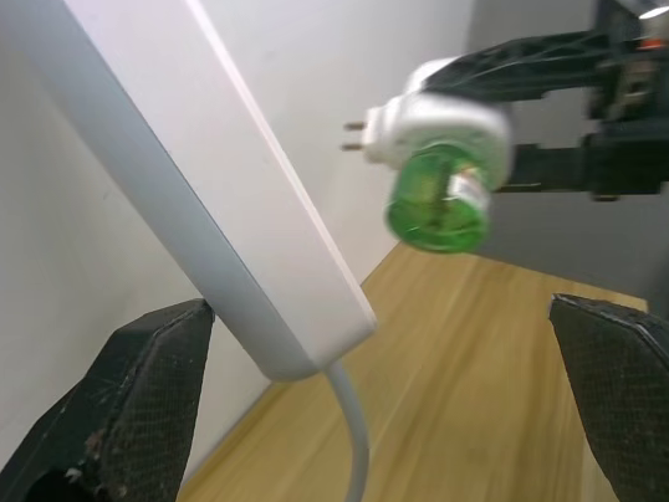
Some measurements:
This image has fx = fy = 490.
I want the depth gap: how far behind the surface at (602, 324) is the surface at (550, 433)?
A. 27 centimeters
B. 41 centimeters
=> A
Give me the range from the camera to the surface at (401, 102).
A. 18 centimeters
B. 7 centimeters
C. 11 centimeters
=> A
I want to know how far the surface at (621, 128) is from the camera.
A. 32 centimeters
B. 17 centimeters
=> B
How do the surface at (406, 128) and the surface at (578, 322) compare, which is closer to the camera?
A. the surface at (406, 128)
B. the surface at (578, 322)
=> B
